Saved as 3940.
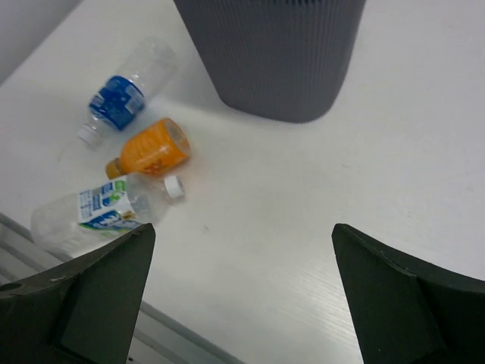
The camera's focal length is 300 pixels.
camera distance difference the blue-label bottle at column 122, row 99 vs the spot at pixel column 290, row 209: 3 inches
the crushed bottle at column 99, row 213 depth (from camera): 14 inches
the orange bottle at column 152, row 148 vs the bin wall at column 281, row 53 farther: the orange bottle
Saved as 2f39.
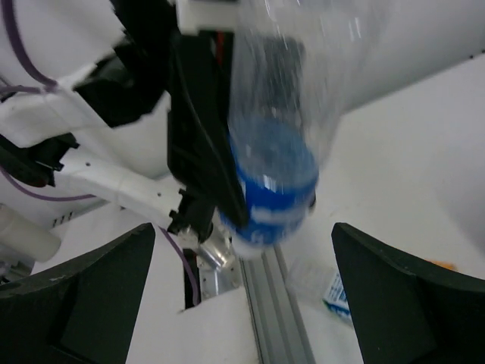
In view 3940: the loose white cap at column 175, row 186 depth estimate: 15 inches
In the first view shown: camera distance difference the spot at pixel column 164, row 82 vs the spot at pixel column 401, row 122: 5 inches
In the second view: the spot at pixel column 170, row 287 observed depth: 24 inches
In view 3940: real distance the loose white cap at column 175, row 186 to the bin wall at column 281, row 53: 8 inches
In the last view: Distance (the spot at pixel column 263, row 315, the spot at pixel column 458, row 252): 13 inches
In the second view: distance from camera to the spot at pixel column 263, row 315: 20 inches
